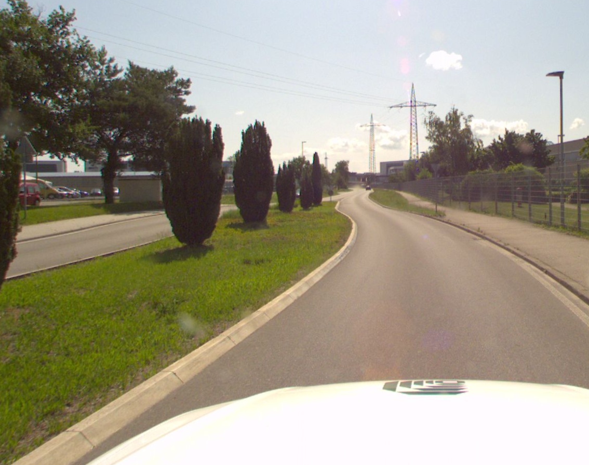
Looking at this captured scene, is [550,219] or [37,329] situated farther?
[550,219]

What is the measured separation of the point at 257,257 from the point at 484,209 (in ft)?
58.2

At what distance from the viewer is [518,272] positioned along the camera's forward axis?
8630 mm

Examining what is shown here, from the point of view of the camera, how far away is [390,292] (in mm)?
7482

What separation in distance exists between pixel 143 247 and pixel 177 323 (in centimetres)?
842

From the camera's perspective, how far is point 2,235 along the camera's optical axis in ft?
21.5

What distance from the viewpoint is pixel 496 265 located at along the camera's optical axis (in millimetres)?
9524

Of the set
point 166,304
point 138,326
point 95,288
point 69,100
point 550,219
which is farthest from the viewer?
point 69,100

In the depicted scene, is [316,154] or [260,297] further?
[316,154]

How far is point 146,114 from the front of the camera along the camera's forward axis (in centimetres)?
3560

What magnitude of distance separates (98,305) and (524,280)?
626 cm

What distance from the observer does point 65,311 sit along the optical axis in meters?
7.10

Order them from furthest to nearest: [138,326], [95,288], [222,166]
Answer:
[222,166] → [95,288] → [138,326]

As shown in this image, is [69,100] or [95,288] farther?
[69,100]

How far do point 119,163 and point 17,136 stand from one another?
23.8 ft

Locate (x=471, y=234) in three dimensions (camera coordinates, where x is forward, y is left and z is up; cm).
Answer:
(1637, -604, -11)

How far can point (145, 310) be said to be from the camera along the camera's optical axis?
6.90 metres

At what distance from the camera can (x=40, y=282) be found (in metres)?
9.27

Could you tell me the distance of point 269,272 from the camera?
927 centimetres

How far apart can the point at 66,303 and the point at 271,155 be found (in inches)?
529

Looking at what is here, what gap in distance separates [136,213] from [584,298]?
3010 cm

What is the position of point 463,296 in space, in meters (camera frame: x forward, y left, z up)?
(6.96, -2.43, -0.92)

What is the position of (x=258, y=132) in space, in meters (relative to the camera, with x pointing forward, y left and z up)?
(19.96, 1.22, 3.81)
